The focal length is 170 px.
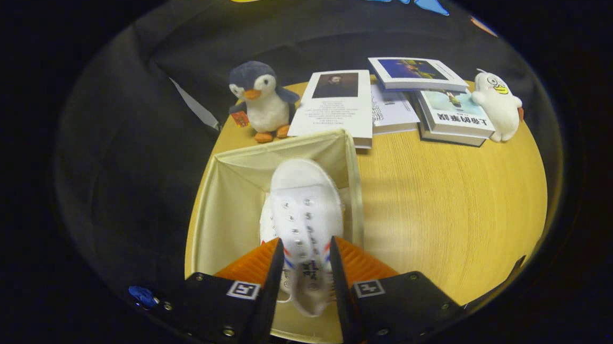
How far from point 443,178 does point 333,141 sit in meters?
0.265

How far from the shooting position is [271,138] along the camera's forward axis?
445mm

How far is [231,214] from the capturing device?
0.254 m

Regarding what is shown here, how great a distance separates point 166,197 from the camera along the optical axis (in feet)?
1.961

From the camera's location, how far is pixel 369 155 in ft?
1.148

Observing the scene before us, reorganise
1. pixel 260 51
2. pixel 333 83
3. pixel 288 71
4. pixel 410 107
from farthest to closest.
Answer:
pixel 288 71 > pixel 260 51 > pixel 333 83 > pixel 410 107

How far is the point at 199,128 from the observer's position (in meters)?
0.783

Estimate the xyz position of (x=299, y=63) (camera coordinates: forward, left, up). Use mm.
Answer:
(542, 26, 475)

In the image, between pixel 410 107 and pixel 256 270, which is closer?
pixel 256 270

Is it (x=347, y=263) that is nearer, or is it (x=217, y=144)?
(x=347, y=263)

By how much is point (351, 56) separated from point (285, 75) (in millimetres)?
280

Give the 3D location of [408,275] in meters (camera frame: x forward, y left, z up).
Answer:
(0.064, -0.054, -0.063)

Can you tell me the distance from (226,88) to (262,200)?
675 millimetres

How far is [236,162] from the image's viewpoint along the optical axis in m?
0.246

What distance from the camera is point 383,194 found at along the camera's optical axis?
12.12 inches

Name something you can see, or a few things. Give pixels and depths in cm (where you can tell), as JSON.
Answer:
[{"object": "plush penguin", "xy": [260, 100], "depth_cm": 33.9}, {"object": "white lace-up shoe", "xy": [304, 208]}, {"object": "open cream fabric storage box", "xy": [228, 188], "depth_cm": 25.3}, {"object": "round wooden table", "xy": [440, 204], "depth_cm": 25.6}, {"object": "white plush duck", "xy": [498, 105]}]

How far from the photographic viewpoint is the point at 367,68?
0.516m

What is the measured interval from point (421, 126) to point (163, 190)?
3.186 feet
